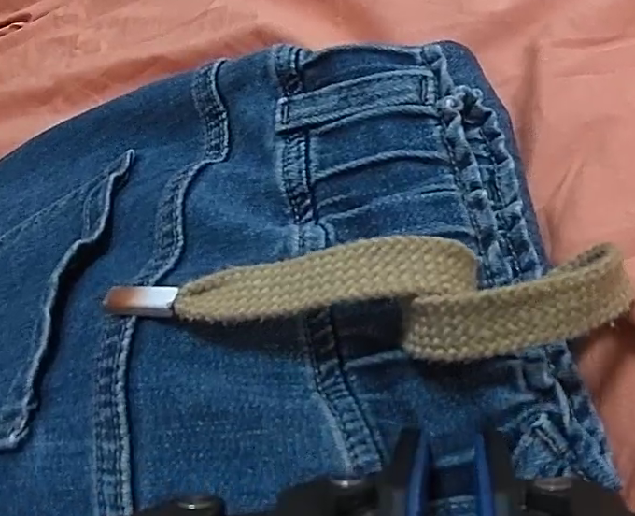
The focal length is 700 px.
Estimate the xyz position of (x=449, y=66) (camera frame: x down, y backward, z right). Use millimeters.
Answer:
(-71, -249, 47)

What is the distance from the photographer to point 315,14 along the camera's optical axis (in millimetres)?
402

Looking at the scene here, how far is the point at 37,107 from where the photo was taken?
20.58 inches

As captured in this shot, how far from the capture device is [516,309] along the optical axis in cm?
13.8

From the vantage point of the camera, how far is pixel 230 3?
0.480 m

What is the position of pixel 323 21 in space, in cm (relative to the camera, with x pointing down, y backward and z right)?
(-13.6, -39.0, 0.0)

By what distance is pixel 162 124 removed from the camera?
27.7cm

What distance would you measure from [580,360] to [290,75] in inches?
6.21

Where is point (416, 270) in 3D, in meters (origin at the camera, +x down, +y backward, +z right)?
(0.003, -0.149, 0.021)

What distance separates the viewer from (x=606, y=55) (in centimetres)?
26.2

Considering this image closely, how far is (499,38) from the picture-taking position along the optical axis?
0.305m

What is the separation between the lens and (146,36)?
51.8 cm

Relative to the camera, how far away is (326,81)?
26.1 cm

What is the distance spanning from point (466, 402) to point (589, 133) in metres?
0.138
